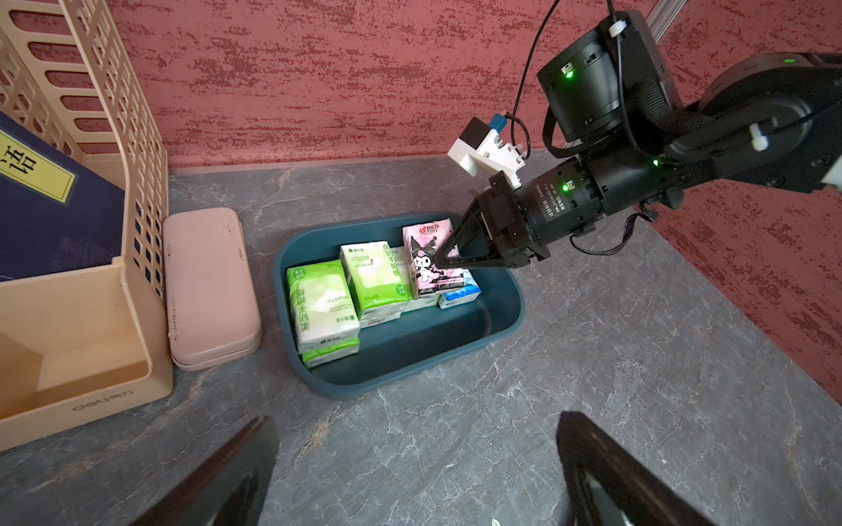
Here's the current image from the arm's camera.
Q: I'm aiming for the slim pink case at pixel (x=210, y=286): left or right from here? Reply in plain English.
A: Compared with the jaws, the slim pink case is off to the left.
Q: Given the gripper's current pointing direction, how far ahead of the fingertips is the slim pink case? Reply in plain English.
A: The fingertips would draw even with the slim pink case after a forward move of 17.7 cm.
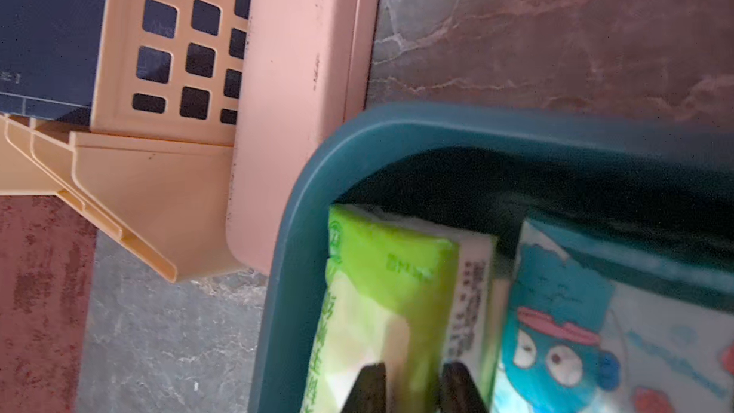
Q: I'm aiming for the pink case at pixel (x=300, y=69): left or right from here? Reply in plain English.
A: Compared with the jaws, the pink case at pixel (x=300, y=69) is off to the left.
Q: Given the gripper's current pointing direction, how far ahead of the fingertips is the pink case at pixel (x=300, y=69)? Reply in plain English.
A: The fingertips would draw even with the pink case at pixel (x=300, y=69) after a forward move of 11.9 cm.
